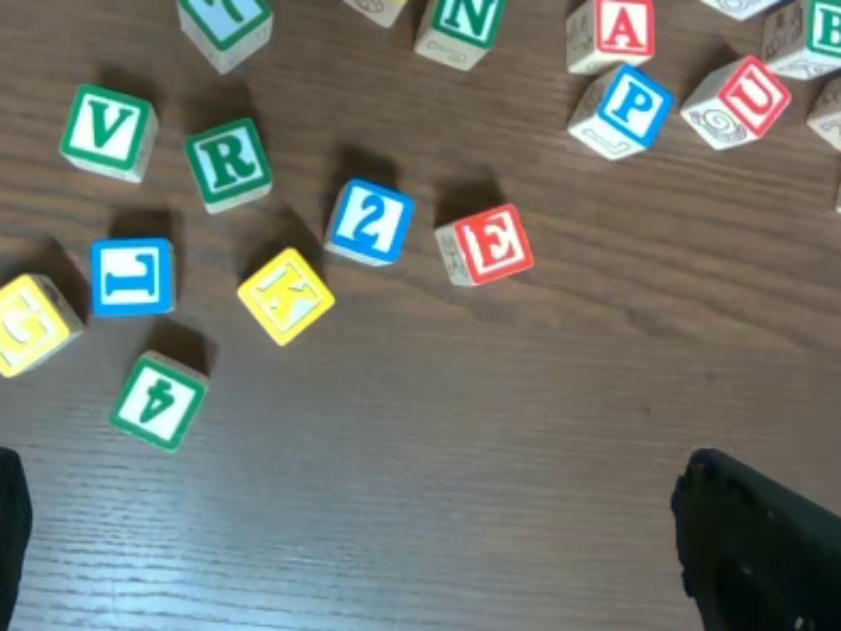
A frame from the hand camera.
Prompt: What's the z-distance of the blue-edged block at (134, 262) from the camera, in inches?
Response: 11.0 inches from the camera.

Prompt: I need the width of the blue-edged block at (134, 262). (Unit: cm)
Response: About 3.1 centimeters.

